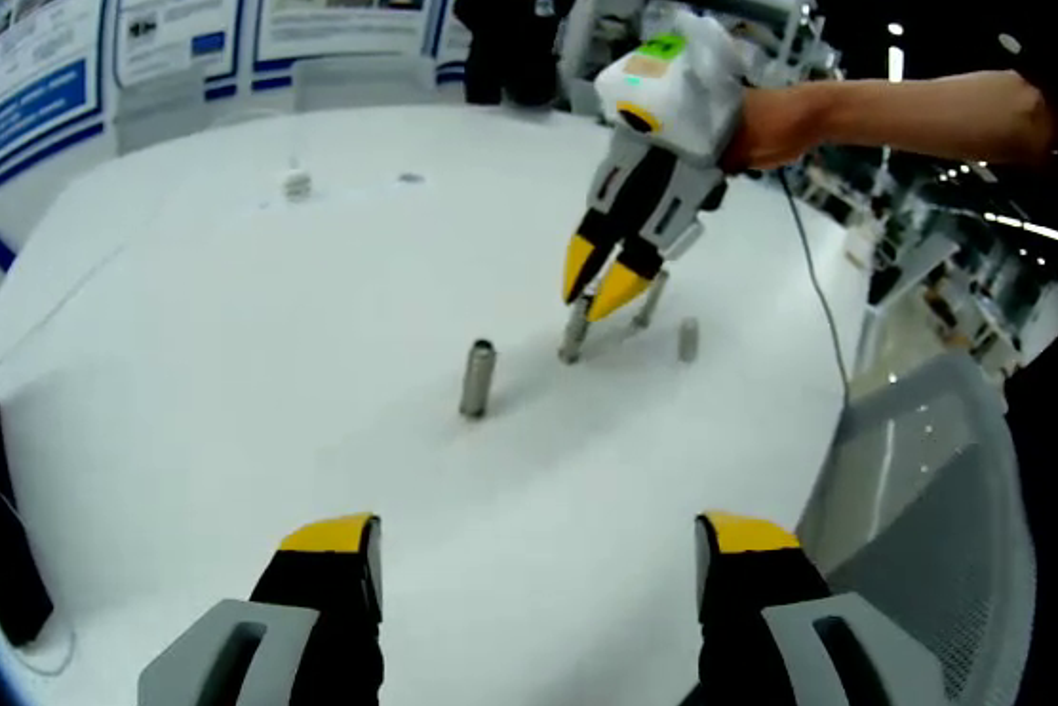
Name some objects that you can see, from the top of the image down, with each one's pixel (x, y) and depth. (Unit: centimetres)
gray mesh chair: [335, 80], 82.9 cm
small white object: [295, 185], 39.8 cm
metal cylinder: [575, 332], 29.1 cm
metal cylinder: [689, 335], 35.5 cm
metal cylinder: [474, 394], 23.4 cm

